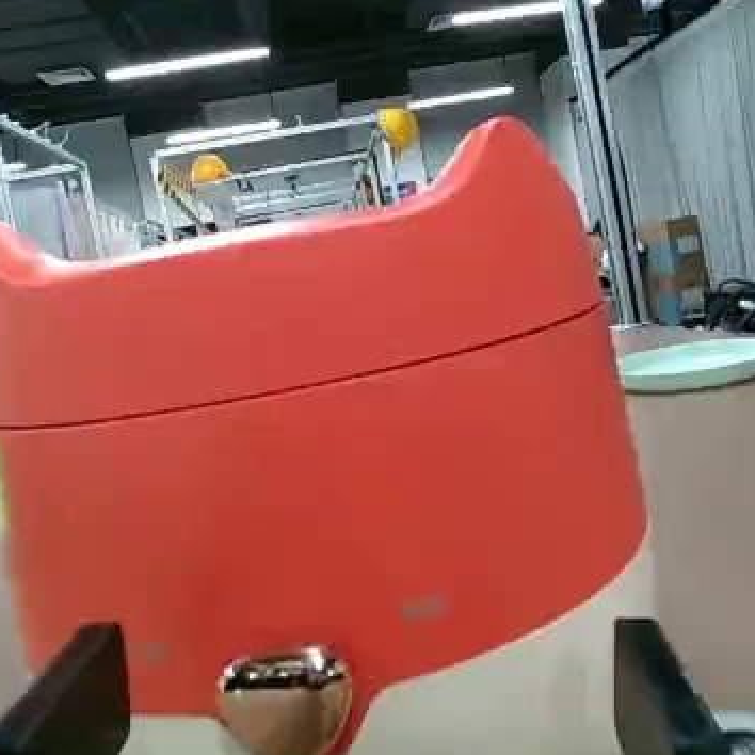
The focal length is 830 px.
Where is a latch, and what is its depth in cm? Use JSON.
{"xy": [286, 702], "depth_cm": 15.6}
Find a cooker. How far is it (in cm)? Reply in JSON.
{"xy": [359, 551], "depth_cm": 16.0}
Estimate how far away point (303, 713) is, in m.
0.156
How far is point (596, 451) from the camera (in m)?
0.189
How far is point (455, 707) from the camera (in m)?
0.166
